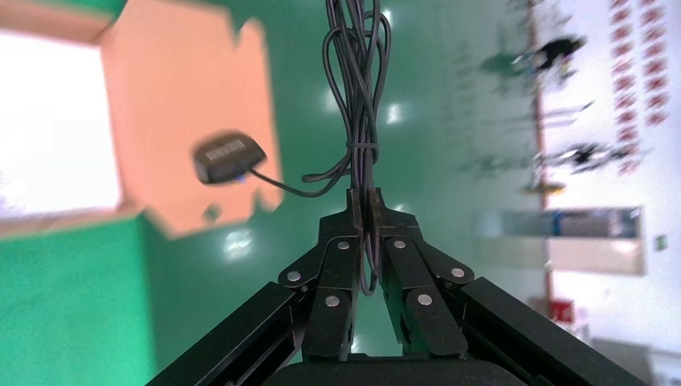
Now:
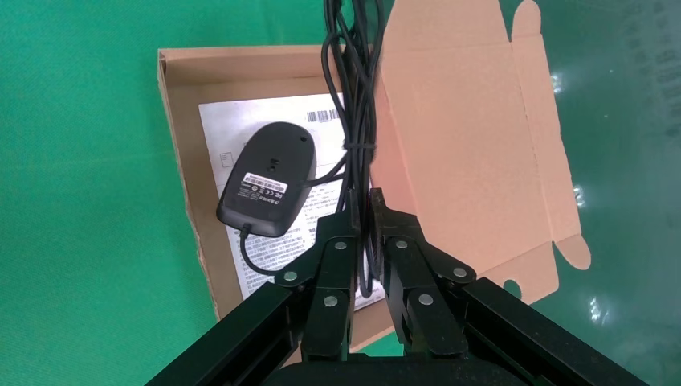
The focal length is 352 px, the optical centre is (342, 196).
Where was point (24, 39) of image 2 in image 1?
out of view
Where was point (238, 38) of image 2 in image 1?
out of view
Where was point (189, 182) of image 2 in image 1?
out of view
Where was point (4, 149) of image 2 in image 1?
out of view
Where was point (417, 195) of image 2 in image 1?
[154, 123]
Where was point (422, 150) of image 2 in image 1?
[162, 92]
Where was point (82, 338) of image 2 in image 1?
out of view
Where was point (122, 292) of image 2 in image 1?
out of view
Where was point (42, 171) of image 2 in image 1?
out of view
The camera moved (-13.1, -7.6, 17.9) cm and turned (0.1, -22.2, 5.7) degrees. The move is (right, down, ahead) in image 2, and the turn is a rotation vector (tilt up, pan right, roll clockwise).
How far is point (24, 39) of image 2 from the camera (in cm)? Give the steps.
Same point in image 1: out of view, so can't triangulate
Depth ≈ 23.6 cm
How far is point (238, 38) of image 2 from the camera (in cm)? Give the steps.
Same point in image 1: out of view, so can't triangulate
Depth ≈ 31.1 cm
